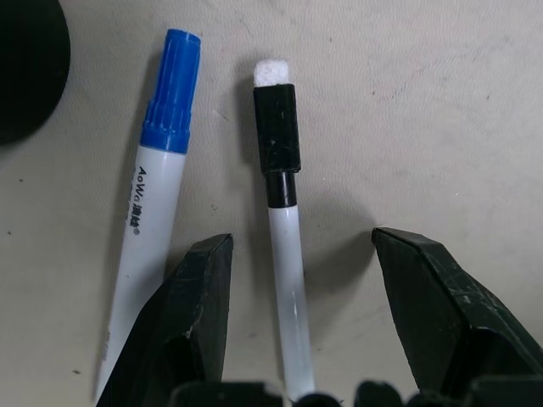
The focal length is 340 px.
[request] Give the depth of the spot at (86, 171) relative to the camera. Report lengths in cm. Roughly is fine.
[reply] 10
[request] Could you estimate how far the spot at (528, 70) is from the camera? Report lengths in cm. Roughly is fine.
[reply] 10
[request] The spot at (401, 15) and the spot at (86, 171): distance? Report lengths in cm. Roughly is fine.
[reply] 11
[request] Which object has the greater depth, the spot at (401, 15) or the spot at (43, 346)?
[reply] spot at (43, 346)
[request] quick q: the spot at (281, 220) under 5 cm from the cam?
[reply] no
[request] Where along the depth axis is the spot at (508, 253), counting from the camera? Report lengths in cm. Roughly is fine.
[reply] 12
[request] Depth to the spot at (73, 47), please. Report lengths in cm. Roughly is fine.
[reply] 10
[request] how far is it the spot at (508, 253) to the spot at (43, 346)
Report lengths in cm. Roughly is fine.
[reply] 17
